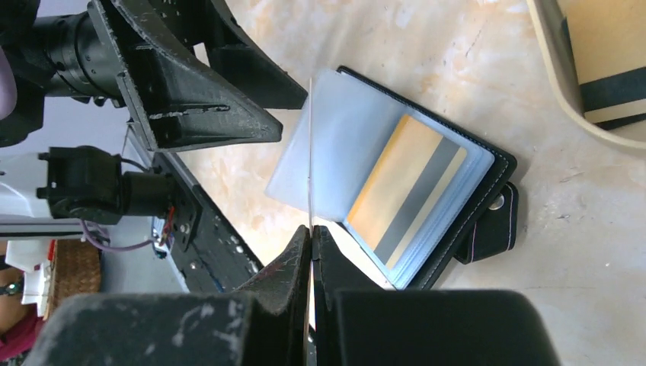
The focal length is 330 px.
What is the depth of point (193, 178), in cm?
45.5
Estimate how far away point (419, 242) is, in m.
0.190
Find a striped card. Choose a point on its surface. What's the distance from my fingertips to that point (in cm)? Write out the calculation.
Where the fingertips would meet: at (314, 230), depth ≈ 14.9 cm
Striped card: at (423, 158), depth ≈ 19.4 cm
Ahead = object depth - fingertip depth = 19.4 - 14.9 = 4.5 cm
Right of the fingertips ≈ 6.3 cm
Down from the fingertips ≈ -3.6 cm
Total distance = √(ahead² + right² + down²) = √(4.5² + 6.3² + (-3.6)²) = 8.5 cm
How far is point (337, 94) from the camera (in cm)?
22.6
